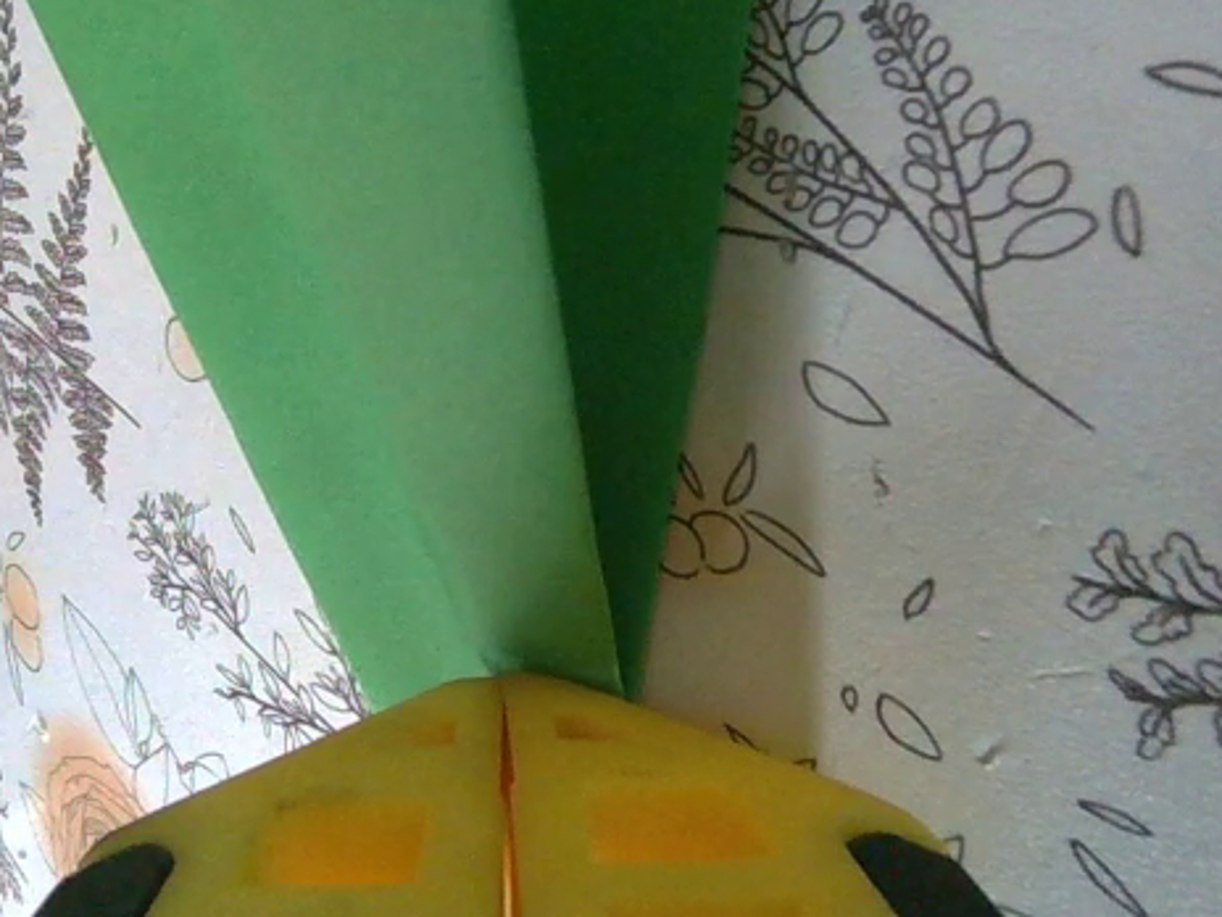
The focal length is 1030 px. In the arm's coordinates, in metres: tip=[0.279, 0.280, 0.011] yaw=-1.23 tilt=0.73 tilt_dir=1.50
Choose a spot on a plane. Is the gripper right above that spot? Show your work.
Plane: at (385, 98)
Going straight down, the gripper lands at: (520, 717)
Gap right in the image ≈ -0.007 m
Gap up in the image ≈ 0.055 m
Image right, in the arm's axes = (cos(yaw), sin(yaw)) = (cos(-1.23), sin(-1.23)) = (0.334, -0.942)
Image up, in the arm's axes = (-sin(yaw), cos(yaw)) = (0.942, 0.334)
Move = gap right * image right + gap up * image up = -0.007 * (0.334, -0.942) + 0.055 * (0.942, 0.334) = (0.049, 0.025) m
New position = tip + move = (0.279, 0.280) + (0.049, 0.025) = (0.328, 0.305) m
Length of the move = sqrt(0.049^2 + 0.025^2) = 0.055 m
Lined up (within 0.02 m)? 0.055 >= 0.02, so no
